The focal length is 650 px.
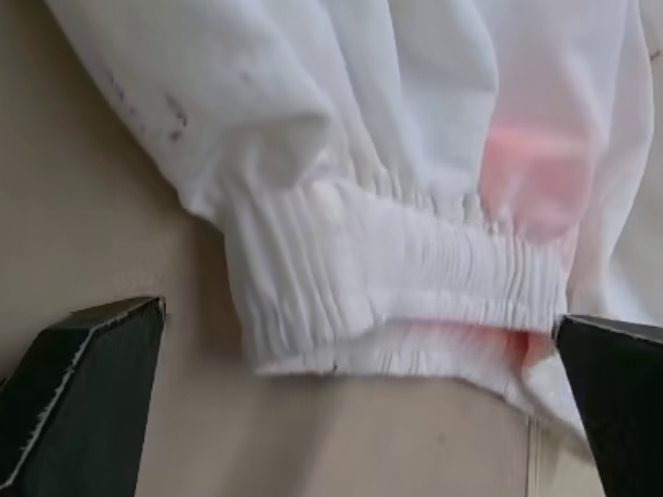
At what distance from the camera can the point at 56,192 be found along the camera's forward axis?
0.087 m

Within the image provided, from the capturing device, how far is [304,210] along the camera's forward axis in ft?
0.333

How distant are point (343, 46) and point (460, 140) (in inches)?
1.52

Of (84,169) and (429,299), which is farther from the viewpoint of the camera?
(429,299)

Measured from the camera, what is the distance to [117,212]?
94 mm

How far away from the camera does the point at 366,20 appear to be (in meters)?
0.105

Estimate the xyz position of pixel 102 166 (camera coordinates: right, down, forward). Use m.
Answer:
(-0.032, -0.012, 0.092)

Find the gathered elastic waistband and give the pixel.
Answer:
(389, 296)

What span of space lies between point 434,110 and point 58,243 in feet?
0.237

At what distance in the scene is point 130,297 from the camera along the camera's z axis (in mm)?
94

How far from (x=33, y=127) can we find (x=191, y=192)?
0.89 inches

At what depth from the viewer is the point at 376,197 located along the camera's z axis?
11.4 centimetres

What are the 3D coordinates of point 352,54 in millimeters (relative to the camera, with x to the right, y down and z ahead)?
(3, -30, 102)

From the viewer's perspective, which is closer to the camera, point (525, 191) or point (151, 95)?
point (151, 95)

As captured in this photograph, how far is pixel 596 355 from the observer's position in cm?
9.0

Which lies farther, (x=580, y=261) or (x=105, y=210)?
(x=580, y=261)

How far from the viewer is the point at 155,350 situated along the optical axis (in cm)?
8.7

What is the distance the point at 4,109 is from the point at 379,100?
0.182ft
